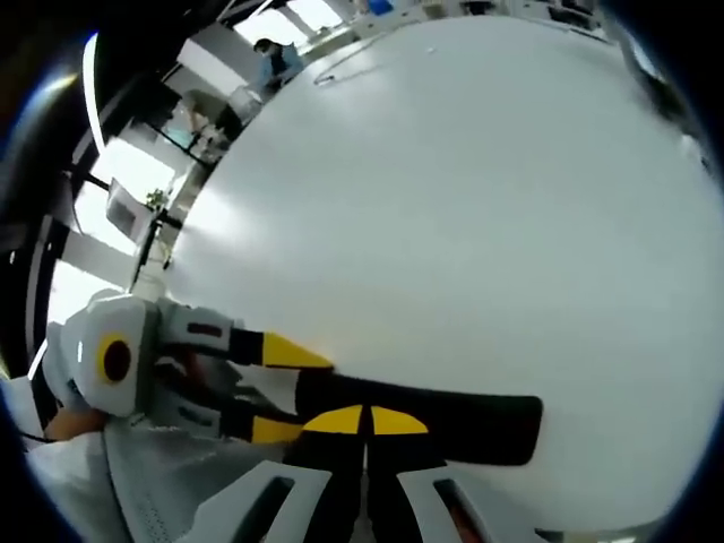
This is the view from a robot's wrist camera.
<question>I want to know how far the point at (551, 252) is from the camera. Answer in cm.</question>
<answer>11.3 cm.</answer>
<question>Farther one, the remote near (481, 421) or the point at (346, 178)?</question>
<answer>The point at (346, 178).</answer>
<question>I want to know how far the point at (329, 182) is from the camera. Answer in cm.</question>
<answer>24.0 cm.</answer>
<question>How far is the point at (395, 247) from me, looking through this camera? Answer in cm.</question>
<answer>17.2 cm.</answer>
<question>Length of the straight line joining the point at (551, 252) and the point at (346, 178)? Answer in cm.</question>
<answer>20.0 cm.</answer>
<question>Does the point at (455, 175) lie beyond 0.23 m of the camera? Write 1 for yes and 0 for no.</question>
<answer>0</answer>
